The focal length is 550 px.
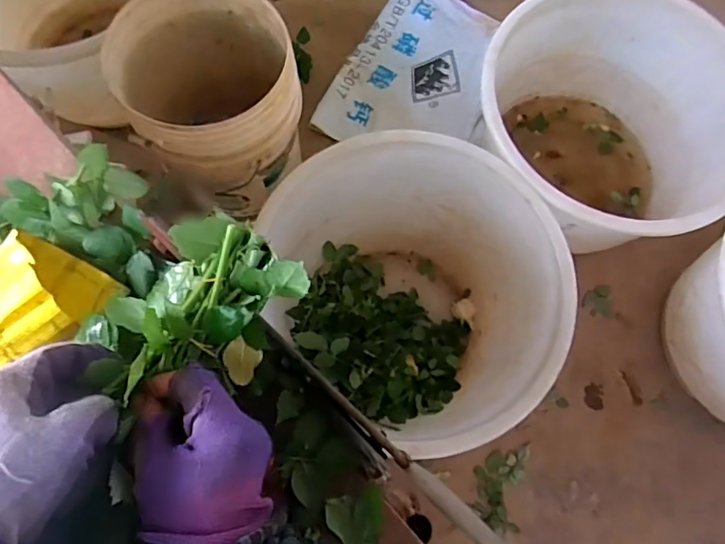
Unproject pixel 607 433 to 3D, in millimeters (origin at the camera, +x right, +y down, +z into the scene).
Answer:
(542, 356, 1190)

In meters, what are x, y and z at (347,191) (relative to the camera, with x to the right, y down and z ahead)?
(-0.028, -0.156, 1.058)

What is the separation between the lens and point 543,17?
1065 mm

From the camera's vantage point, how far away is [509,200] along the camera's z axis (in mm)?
962

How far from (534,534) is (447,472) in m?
0.217

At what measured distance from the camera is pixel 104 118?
117.8 cm

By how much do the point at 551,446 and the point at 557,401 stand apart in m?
0.096

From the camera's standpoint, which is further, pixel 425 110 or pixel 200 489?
pixel 425 110

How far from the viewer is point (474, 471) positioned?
3.801ft

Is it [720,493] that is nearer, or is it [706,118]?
[706,118]

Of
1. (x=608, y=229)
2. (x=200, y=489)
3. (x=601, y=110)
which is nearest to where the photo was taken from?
(x=200, y=489)

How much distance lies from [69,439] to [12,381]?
0.045 m

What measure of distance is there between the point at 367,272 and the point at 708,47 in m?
0.779

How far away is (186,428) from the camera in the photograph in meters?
0.309

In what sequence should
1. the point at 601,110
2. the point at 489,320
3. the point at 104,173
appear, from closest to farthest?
1. the point at 104,173
2. the point at 489,320
3. the point at 601,110

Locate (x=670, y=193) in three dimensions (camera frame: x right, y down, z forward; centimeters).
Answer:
(62.3, -15.8, 108.1)

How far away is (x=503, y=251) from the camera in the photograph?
105.9 centimetres

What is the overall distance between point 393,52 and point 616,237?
0.730m

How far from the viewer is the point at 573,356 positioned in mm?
1231

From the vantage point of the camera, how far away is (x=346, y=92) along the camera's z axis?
4.448 ft

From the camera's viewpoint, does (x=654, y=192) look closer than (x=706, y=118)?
No

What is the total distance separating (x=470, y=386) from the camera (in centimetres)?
111.7

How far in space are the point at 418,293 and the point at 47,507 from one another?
39.19 inches
